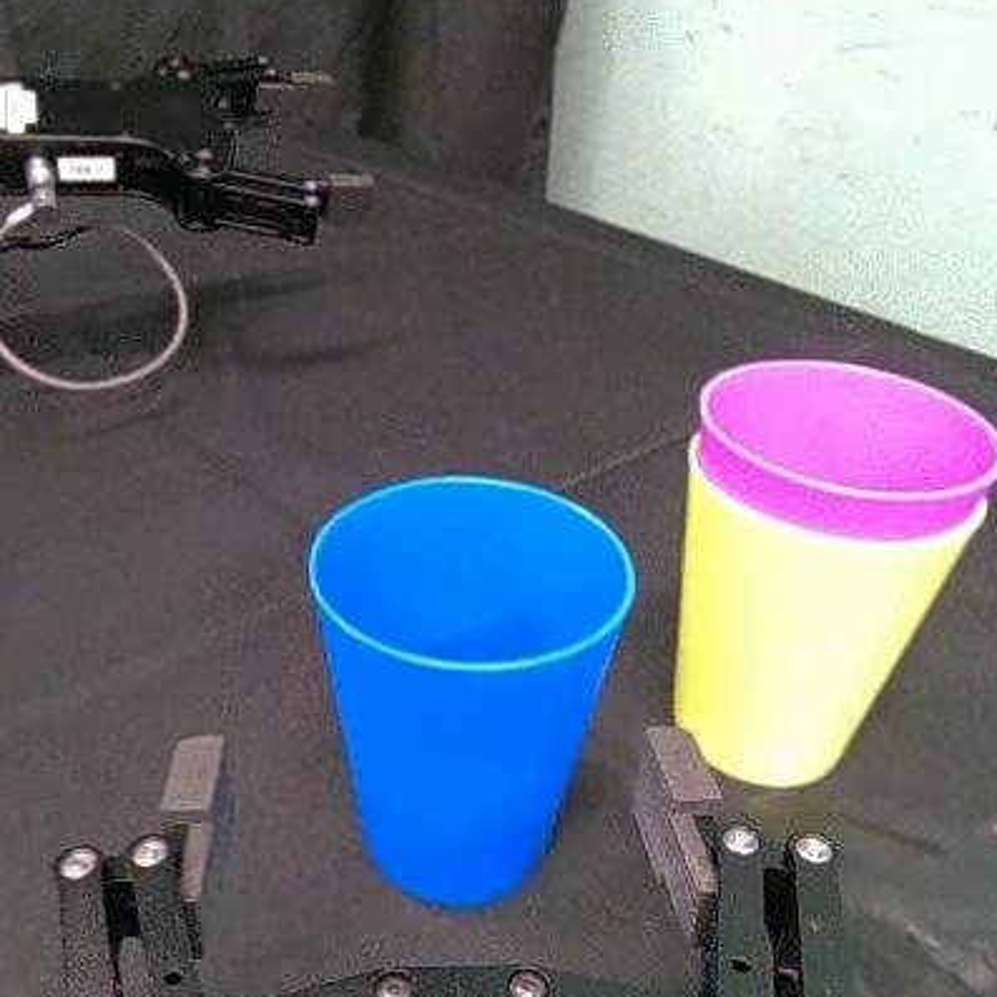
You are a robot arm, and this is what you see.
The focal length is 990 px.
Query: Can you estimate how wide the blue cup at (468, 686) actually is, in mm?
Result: About 55 millimetres
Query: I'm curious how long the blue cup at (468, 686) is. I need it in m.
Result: About 0.090 metres
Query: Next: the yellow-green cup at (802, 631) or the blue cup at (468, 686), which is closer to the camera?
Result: The blue cup
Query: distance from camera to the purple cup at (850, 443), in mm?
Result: About 244 millimetres
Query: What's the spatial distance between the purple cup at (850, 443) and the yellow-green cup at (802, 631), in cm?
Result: About 5.9 centimetres
